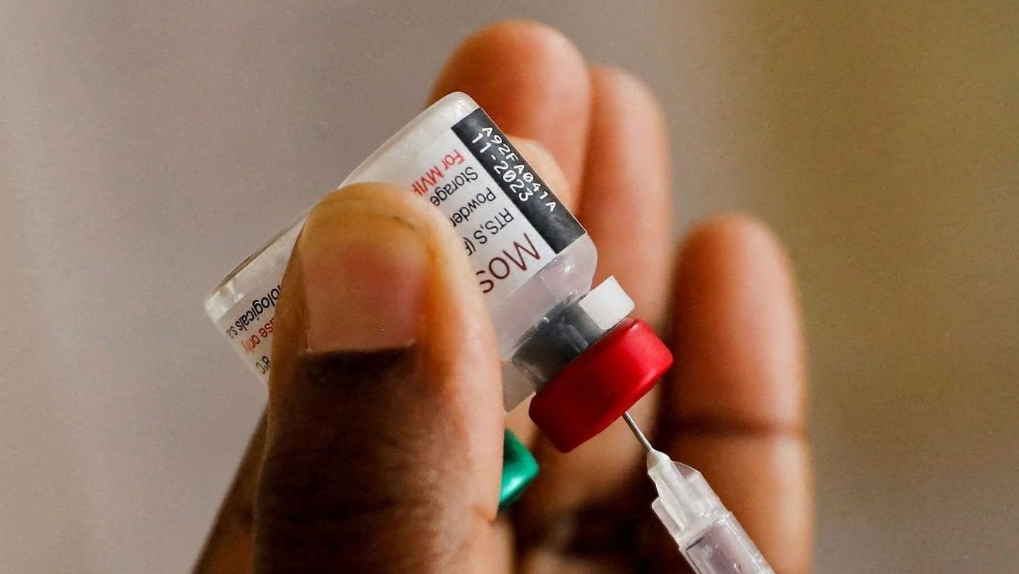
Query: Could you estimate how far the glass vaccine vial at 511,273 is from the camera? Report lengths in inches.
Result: 7.1 inches
